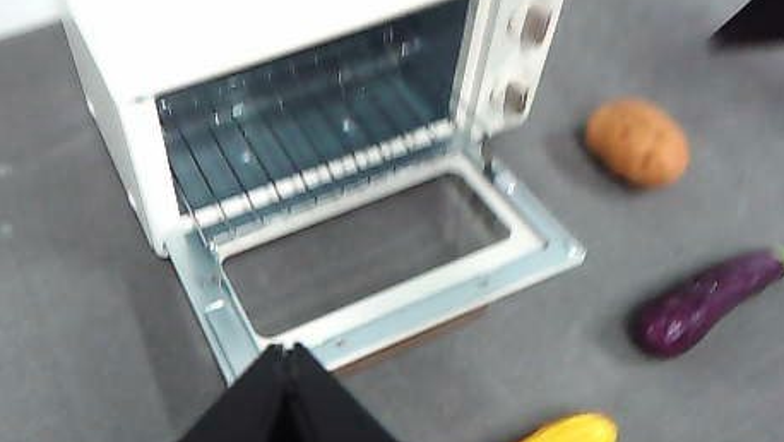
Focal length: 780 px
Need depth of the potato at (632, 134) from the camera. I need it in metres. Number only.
0.663
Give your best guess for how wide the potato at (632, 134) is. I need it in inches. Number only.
3.6
